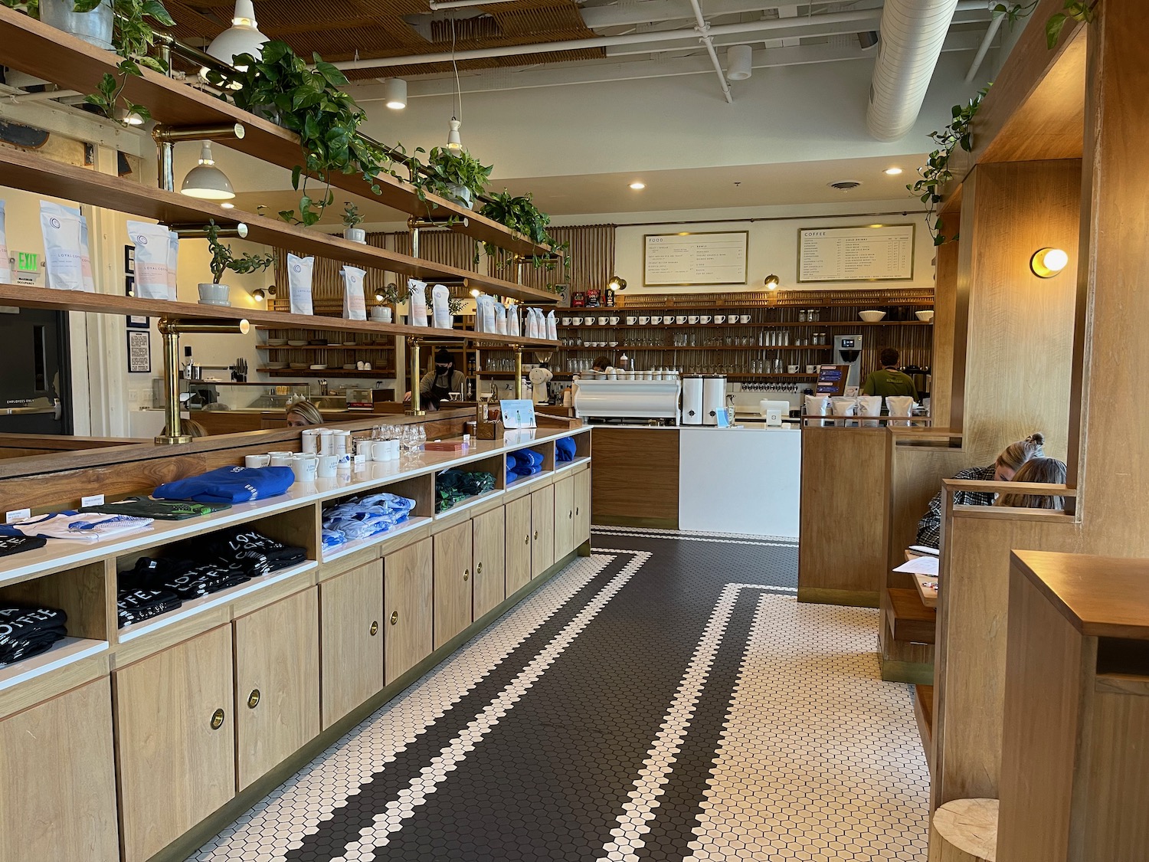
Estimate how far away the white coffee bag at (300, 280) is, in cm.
361.7
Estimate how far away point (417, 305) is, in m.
4.754
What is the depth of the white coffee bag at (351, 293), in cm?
405.1
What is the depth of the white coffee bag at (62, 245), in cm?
243.9
